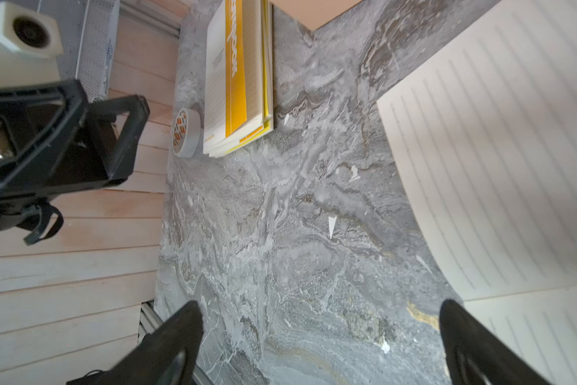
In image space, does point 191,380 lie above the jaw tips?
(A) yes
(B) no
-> B
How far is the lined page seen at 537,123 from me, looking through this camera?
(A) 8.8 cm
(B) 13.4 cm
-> B
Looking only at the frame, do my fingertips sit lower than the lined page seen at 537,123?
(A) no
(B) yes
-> B
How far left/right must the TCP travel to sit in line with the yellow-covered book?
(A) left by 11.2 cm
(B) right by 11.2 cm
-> A
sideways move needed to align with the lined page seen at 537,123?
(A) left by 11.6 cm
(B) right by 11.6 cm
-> B
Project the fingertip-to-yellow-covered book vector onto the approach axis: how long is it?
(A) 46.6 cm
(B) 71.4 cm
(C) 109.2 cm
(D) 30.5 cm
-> D
